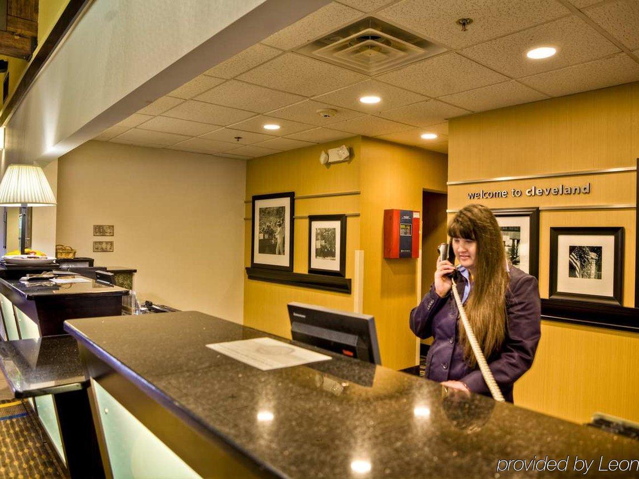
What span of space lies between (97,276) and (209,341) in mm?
3290

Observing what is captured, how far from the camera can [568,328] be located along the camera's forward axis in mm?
3879

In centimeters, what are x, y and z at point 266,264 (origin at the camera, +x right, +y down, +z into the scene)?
(-80, 38, 728)

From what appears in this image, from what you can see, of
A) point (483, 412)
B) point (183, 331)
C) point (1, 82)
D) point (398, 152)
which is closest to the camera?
point (483, 412)

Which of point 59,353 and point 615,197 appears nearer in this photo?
point 59,353

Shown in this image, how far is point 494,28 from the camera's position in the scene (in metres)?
2.75

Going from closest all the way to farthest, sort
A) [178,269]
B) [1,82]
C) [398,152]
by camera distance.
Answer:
1. [398,152]
2. [178,269]
3. [1,82]

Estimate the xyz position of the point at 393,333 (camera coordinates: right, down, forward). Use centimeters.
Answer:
(94, 119, 602)

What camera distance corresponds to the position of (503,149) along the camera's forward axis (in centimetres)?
438

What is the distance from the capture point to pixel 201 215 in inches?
294

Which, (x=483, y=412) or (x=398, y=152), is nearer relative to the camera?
(x=483, y=412)

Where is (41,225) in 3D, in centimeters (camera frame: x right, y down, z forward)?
(-328, -17, 571)

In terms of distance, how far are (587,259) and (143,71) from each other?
11.5 feet

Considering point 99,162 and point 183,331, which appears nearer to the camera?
point 183,331

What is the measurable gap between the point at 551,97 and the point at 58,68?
4.71m

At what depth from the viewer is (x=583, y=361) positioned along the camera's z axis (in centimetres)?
377

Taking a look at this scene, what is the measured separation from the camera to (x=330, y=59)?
335 centimetres

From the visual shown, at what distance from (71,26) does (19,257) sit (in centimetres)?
223

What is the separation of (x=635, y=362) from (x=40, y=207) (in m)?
6.21

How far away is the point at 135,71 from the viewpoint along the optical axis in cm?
297

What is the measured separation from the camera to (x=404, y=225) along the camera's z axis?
597cm

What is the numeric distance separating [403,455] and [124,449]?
51.3 inches

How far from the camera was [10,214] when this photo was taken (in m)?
6.29
